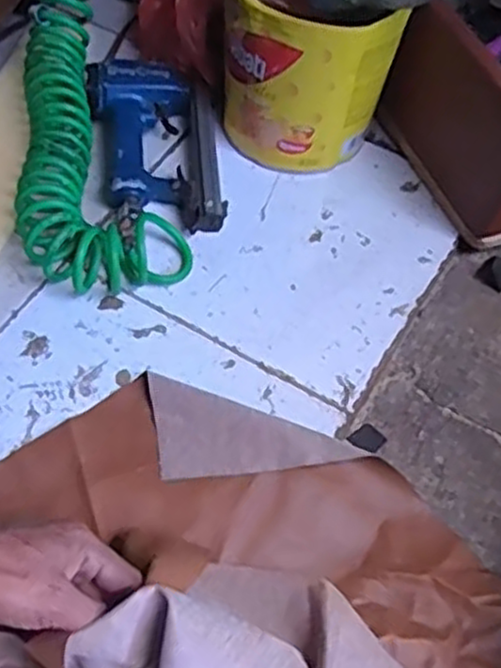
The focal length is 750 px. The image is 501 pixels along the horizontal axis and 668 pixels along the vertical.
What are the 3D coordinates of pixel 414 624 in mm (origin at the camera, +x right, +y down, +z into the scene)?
(116, 207, 530)

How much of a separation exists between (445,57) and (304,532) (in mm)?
418

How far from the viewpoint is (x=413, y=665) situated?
1.683ft

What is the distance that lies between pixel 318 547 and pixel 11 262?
1.210 feet

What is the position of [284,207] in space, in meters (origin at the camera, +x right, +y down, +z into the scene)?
(0.032, -0.122, 0.733)

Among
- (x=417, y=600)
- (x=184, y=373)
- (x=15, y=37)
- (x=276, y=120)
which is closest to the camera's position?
(x=417, y=600)

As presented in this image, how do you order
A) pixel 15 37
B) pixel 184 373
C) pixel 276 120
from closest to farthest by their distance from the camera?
pixel 184 373 → pixel 276 120 → pixel 15 37

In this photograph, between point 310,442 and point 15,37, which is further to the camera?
point 15,37

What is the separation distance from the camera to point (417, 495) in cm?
58.8

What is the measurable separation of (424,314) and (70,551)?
404mm

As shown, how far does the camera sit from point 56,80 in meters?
0.717

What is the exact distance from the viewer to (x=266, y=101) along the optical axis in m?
0.709

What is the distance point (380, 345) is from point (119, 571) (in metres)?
0.317

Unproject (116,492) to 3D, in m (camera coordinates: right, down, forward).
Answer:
(-0.102, 0.121, 0.559)

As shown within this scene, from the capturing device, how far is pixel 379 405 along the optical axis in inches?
25.18

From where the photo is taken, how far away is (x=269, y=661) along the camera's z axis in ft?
1.483

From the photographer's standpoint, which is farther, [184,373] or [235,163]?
[235,163]

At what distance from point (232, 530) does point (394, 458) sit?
0.151 meters

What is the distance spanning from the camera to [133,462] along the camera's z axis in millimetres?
572

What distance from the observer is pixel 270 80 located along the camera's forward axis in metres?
0.691

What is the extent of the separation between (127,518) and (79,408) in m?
0.106

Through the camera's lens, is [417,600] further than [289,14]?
No

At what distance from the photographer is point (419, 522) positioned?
0.577 metres
